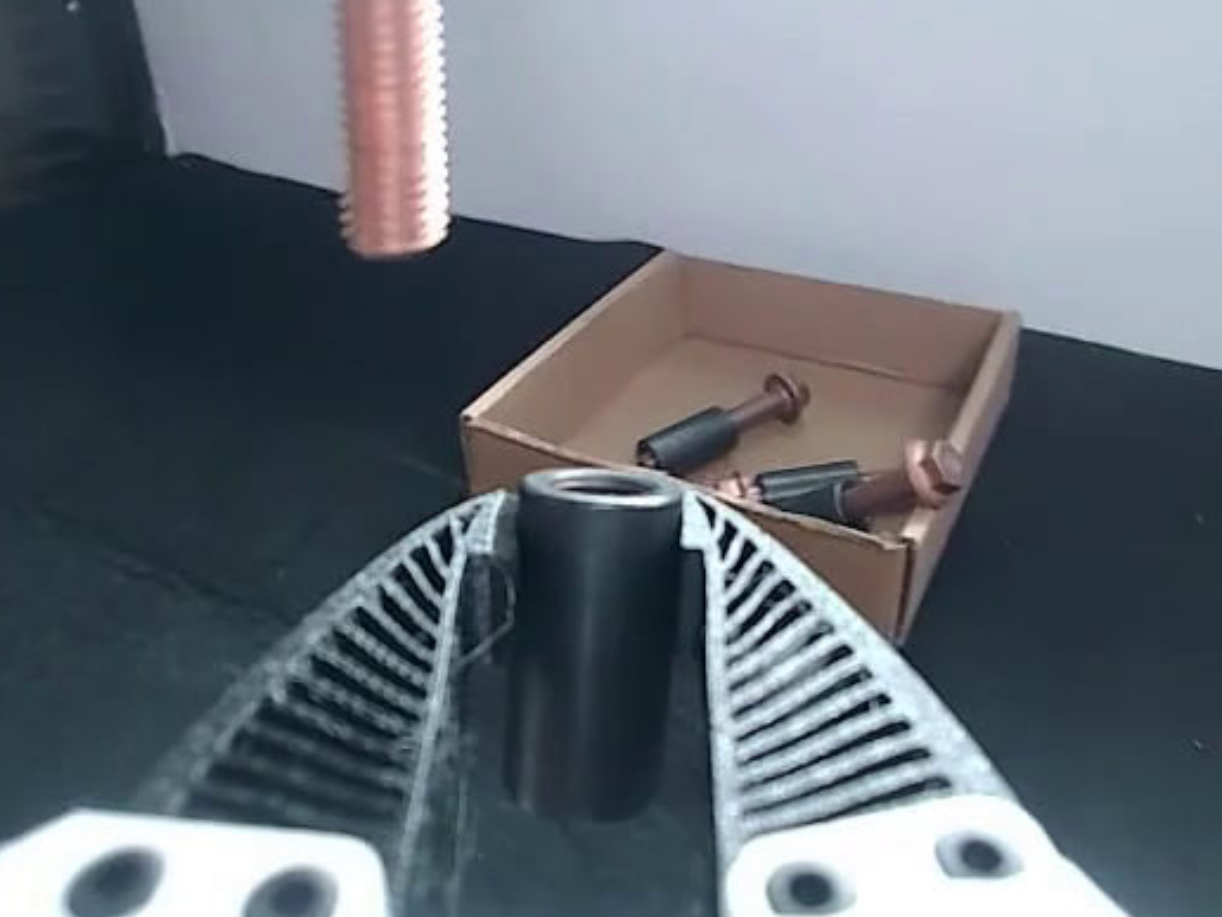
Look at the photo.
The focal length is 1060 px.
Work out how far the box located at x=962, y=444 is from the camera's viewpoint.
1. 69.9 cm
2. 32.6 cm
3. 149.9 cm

2. 32.6 cm

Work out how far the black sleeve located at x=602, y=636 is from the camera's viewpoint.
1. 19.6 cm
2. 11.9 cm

2. 11.9 cm

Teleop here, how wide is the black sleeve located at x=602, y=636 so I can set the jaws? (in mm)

20 mm.

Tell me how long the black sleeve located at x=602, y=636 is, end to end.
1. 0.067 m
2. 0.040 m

2. 0.040 m

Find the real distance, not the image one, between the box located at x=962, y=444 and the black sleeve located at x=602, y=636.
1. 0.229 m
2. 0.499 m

1. 0.229 m

